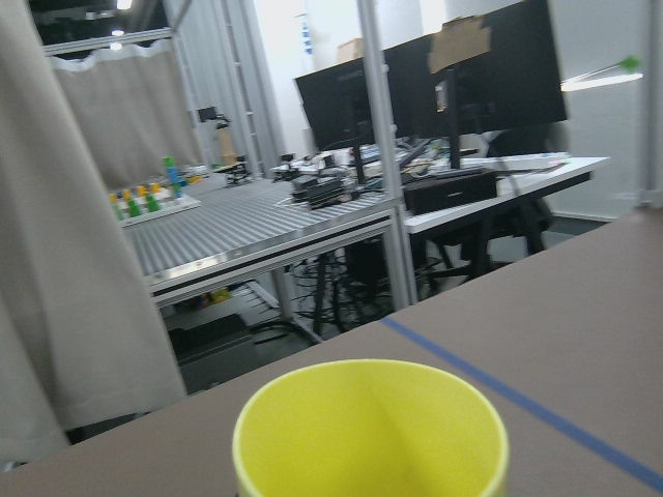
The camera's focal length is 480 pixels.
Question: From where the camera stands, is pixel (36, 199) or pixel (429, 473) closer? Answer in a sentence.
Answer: Comparing pixel (36, 199) with pixel (429, 473), the nearer to the camera is pixel (429, 473).

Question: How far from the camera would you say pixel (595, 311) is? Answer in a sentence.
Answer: Measured from the camera, pixel (595, 311) is 39.6 centimetres away.

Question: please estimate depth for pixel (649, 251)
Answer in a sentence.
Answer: Pixel (649, 251) appears at a camera distance of 48.5 centimetres.

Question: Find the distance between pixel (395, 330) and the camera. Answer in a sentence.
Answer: The camera sees pixel (395, 330) at a depth of 45.0 centimetres.

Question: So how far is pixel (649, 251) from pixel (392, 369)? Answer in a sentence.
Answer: The estimated distance from pixel (392, 369) to pixel (649, 251) is 46.7 centimetres.

